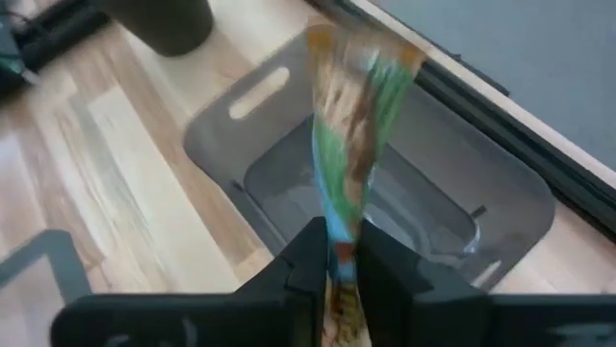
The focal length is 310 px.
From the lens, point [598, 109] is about 9.6 inches away.
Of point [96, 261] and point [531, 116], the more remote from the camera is point [96, 261].
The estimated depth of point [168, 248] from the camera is 10.8 inches.
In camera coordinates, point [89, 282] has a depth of 10.8 inches.
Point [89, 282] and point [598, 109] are 17.7 inches apart.
